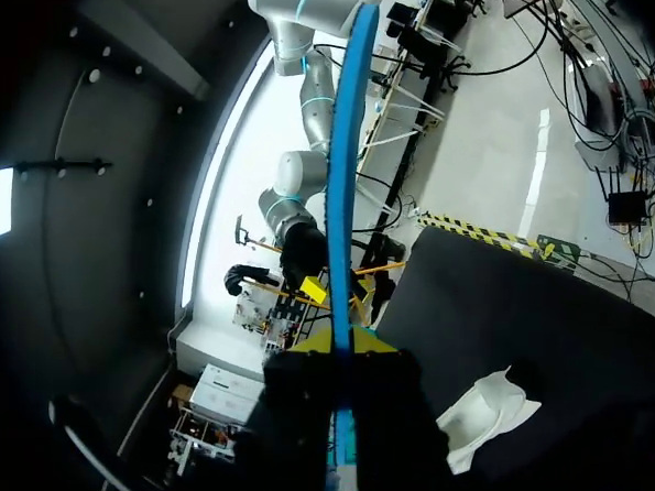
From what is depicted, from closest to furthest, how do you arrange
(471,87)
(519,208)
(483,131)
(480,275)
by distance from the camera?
1. (480,275)
2. (519,208)
3. (483,131)
4. (471,87)

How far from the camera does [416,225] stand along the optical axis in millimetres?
2339

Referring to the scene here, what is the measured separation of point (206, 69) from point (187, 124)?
830 millimetres

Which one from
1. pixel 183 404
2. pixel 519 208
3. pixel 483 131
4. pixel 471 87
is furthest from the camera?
pixel 183 404

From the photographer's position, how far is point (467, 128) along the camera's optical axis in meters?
1.76

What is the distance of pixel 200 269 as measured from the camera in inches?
128.93

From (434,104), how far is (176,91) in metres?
3.42

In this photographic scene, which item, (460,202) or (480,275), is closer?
(480,275)

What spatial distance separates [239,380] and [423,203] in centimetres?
345.5

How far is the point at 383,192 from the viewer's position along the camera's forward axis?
10.191 ft

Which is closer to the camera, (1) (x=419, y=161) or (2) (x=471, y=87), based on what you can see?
(2) (x=471, y=87)

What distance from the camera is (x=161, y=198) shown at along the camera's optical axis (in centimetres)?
261.1

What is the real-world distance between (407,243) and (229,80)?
10.285 ft

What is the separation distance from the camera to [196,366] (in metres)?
2.96

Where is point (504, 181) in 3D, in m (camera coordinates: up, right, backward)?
(0.438, 1.188, -1.184)

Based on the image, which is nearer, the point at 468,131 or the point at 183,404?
the point at 468,131

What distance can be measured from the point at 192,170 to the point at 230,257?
4.507ft

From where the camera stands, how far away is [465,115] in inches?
71.88

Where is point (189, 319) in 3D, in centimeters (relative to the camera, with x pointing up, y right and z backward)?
(-129.1, -242.4, -339.2)

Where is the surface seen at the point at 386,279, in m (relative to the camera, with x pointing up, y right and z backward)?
(-0.373, 0.656, -2.493)

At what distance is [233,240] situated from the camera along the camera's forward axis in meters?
3.16

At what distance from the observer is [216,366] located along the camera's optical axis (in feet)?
9.64

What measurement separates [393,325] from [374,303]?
1961mm
